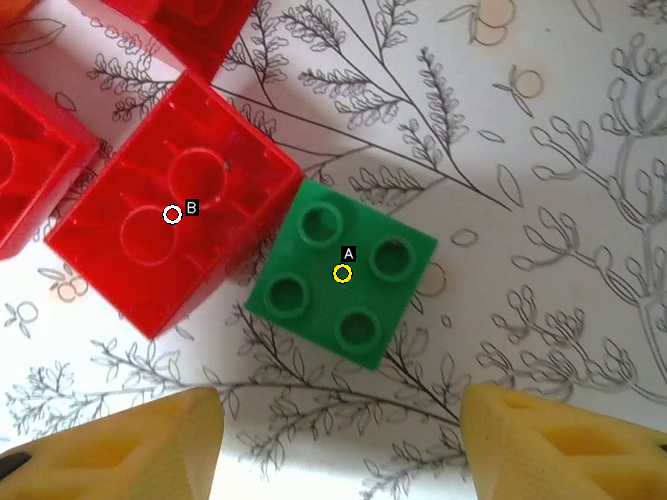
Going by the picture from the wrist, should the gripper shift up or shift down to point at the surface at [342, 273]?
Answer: Shift up.
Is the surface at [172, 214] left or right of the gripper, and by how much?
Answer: My estimate is 3.5 centimeters to the left.
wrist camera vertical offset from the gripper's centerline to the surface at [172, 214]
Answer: Just 4.3 centimeters up.
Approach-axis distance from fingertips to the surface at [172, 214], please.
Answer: 1.1 centimeters or so.
